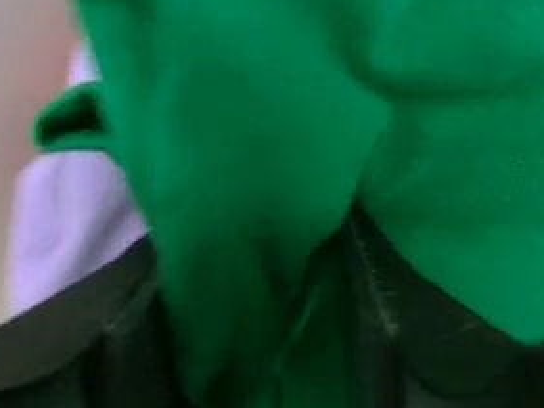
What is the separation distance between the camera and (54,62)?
0.280 m

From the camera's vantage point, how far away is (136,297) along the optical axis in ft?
0.337

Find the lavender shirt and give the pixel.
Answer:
(58, 230)

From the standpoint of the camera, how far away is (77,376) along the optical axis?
0.250 ft

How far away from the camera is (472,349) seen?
79mm

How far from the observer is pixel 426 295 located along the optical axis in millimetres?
99

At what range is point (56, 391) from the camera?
0.071 m

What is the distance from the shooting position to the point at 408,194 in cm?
17.5

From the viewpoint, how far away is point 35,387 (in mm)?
68
